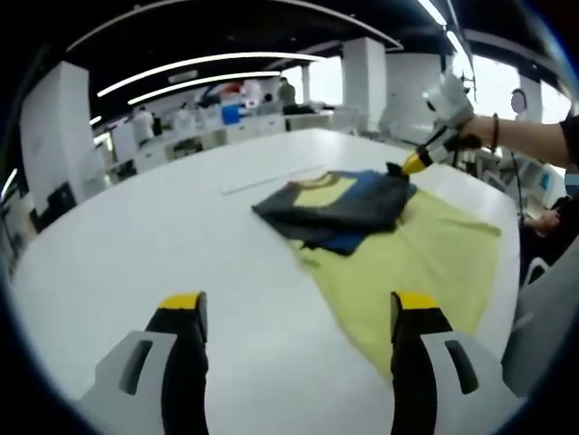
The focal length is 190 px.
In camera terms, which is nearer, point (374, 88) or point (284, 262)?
point (284, 262)

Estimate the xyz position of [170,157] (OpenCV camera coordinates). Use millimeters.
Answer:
(-1576, -695, 1959)

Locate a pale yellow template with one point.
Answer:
(425, 263)

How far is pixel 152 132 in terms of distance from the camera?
121.90 inches

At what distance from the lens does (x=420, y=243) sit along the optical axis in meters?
0.248

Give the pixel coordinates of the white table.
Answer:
(163, 236)

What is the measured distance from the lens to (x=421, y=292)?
0.584 feet

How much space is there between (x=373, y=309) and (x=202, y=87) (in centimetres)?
716.4

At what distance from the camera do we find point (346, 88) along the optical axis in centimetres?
380.7

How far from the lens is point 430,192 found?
384 mm

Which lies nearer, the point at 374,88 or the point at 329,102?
the point at 374,88

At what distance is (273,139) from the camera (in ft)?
3.110

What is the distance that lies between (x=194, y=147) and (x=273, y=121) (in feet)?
9.643

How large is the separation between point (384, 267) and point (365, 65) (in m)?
4.510

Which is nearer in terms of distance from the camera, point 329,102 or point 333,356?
point 333,356

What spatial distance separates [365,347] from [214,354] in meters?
0.144

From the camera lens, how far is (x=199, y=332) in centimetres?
7.3

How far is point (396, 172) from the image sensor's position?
0.310 meters

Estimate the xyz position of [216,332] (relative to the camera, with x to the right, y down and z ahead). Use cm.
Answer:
(-8.3, 12.3, 15.9)
